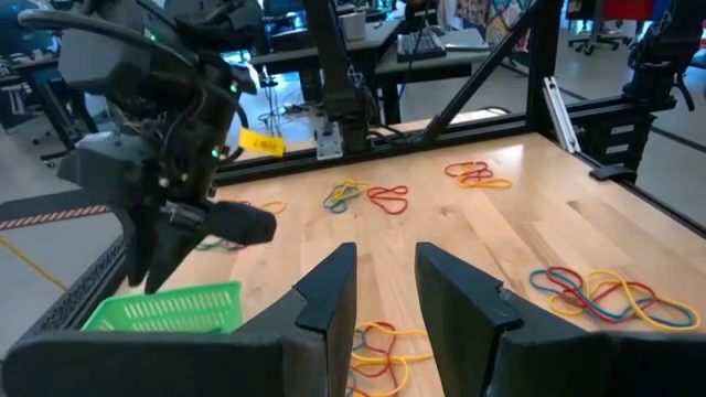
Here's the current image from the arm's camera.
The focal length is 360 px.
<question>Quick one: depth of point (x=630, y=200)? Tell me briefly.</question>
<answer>Point (x=630, y=200) has a depth from the camera of 47.9 centimeters.</answer>
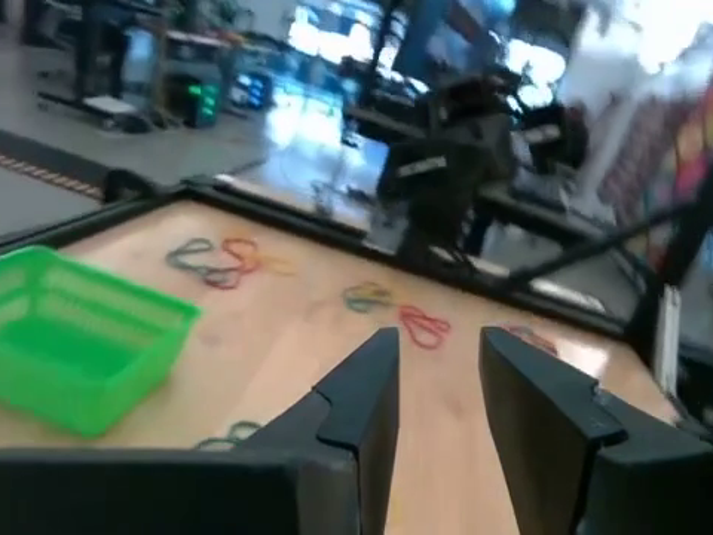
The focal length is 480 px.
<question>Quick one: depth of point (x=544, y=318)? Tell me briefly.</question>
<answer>Point (x=544, y=318) has a depth from the camera of 70.8 centimeters.</answer>
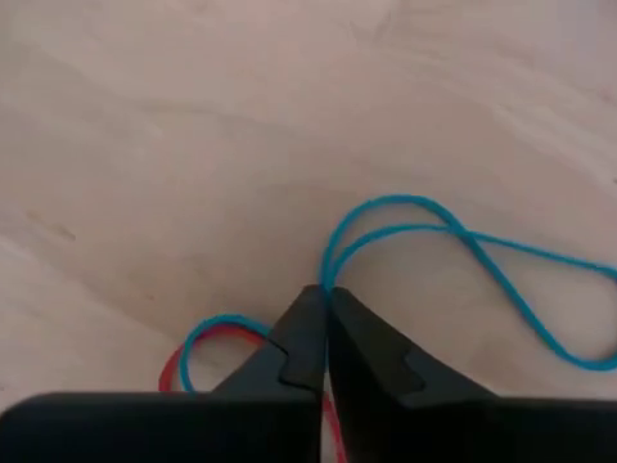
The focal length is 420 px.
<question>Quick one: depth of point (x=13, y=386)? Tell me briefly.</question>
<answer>Point (x=13, y=386) has a depth from the camera of 10.8 centimeters.</answer>
